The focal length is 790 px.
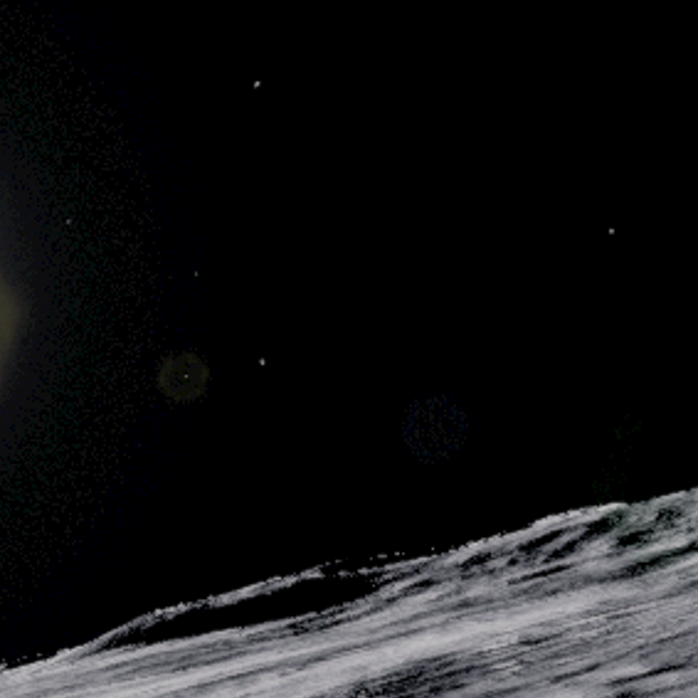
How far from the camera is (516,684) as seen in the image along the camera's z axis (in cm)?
1560

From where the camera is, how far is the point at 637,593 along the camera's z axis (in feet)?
102

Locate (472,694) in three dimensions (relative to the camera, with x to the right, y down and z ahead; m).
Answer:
(2.43, 7.13, 15.64)

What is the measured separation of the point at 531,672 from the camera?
16.5 m

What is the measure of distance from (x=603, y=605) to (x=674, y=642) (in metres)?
12.6

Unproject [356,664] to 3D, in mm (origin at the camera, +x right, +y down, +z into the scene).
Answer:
(166, 10858, 25781)

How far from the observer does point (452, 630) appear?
3276 centimetres

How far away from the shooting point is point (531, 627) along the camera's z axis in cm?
2538

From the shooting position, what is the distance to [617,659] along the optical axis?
1577 cm

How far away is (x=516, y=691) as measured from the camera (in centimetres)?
1489

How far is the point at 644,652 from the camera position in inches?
626

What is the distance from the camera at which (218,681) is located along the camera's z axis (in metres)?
32.7

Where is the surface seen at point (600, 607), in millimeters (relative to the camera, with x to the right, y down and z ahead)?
(8497, 9184, 27138)
